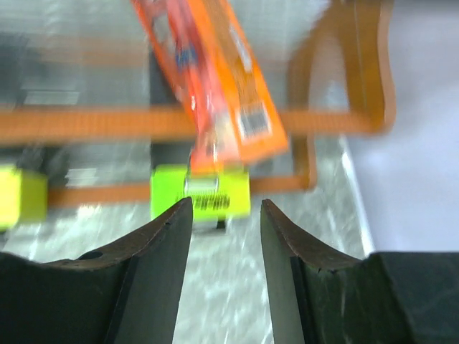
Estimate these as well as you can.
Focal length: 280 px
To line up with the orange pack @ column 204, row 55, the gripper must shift left.
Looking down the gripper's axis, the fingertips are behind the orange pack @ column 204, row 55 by 0.094 m.
